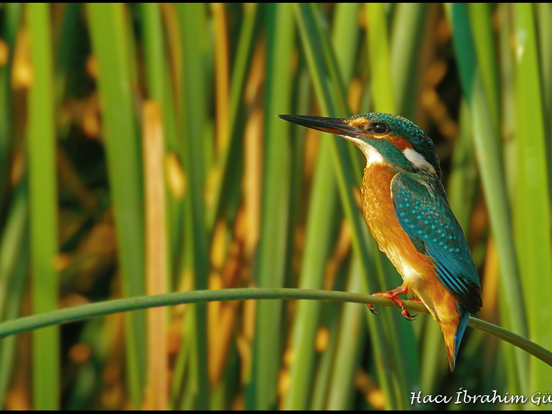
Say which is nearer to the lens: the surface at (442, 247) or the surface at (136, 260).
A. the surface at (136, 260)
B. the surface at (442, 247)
B
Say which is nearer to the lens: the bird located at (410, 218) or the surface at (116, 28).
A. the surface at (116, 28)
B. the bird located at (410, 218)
B
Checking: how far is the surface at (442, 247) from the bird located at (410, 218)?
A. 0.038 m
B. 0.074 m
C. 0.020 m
C
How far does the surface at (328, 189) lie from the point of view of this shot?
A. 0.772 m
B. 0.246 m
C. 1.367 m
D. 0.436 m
D
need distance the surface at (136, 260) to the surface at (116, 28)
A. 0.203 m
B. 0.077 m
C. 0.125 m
C
